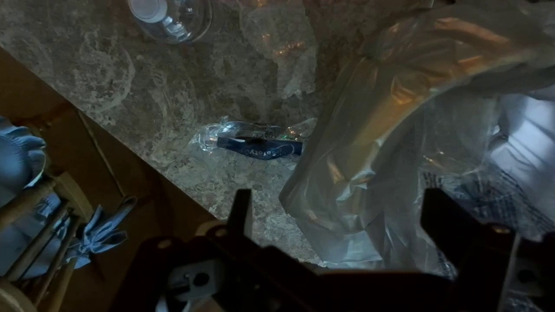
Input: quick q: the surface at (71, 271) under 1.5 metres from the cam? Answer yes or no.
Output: Yes.
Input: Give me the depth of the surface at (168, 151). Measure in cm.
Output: 51.0
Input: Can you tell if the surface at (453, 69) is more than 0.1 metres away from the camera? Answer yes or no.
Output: Yes.
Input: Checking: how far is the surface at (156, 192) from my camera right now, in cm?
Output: 113.5
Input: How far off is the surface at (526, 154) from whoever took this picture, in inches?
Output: 11.9
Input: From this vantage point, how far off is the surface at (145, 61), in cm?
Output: 46.1
